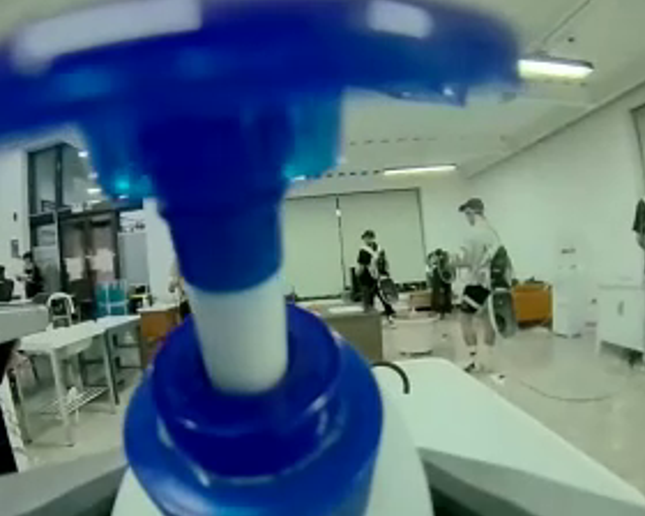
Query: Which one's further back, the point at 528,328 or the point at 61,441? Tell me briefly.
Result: the point at 528,328
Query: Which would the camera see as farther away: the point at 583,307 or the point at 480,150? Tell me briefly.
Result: the point at 480,150
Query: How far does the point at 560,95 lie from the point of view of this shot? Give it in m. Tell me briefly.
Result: About 3.11 m from the camera.
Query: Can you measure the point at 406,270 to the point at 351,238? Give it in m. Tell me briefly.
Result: I'd say 1.02 m.
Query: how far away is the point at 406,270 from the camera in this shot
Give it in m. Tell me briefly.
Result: Around 5.48 m.
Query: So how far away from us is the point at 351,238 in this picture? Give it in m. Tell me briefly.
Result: 5.41 m from the camera.
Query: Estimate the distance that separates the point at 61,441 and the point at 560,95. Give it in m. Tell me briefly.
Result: Straight line: 5.43 m.
